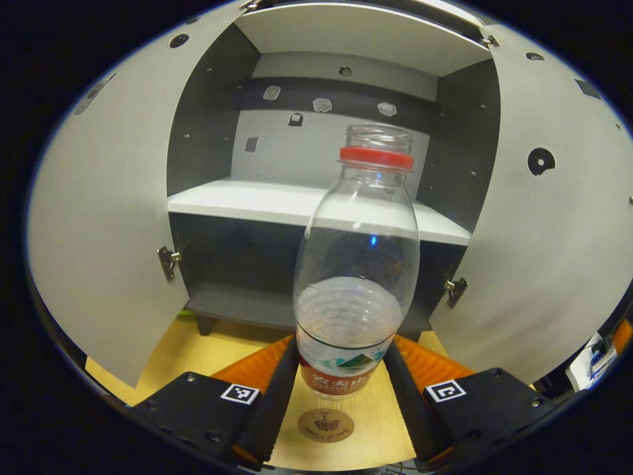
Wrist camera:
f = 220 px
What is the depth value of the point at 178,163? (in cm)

26.4 cm.

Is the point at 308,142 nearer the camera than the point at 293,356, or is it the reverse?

The point at 293,356.

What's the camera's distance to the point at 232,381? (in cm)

7.5 cm.

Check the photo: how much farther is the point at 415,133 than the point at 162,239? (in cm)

19.4 cm.

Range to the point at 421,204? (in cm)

45.4 cm.

